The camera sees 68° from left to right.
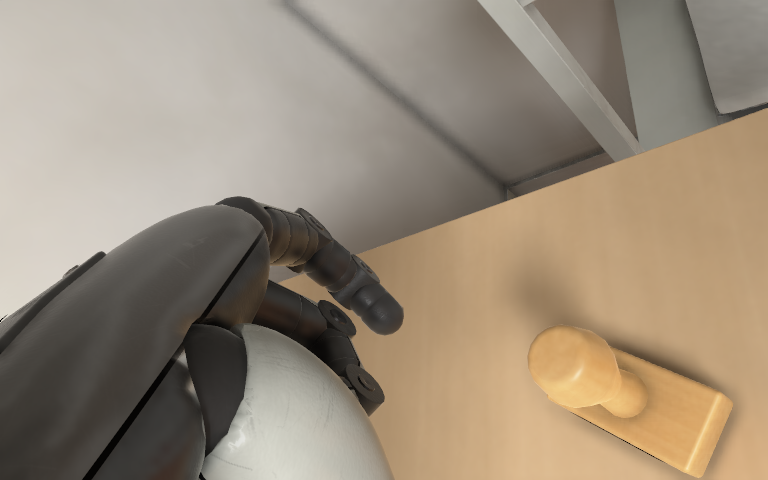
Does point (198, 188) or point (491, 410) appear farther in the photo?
point (198, 188)

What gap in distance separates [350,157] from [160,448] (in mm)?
964

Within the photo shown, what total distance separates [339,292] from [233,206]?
0.055 meters

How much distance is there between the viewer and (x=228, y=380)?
74 mm

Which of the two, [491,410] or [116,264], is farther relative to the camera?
[491,410]

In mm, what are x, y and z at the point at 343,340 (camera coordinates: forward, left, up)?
(145, 10, -25)

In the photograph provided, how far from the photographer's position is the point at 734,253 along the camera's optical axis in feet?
0.778

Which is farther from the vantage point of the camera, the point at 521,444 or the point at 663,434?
the point at 521,444

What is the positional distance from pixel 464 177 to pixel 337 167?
42.1cm

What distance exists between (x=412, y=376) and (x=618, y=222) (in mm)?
140

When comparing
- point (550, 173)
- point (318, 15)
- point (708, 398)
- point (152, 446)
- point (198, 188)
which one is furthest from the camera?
point (550, 173)

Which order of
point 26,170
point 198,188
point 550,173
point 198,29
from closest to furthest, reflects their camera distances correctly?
point 26,170 < point 198,188 < point 198,29 < point 550,173

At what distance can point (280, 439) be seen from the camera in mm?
74

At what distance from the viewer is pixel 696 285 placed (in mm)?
242

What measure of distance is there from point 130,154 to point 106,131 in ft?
0.120

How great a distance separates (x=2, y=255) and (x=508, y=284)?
50.7 cm

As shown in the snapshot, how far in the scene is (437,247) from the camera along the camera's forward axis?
356 mm

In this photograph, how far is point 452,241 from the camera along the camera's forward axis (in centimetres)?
35.0

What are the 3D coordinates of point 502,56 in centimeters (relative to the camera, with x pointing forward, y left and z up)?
(106.8, -22.2, 34.4)

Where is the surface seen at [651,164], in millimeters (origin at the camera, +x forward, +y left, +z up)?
(279, -131, 37)

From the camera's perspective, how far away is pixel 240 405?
0.073 metres

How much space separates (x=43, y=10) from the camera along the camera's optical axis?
658mm

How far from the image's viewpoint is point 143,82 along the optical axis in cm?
73.3
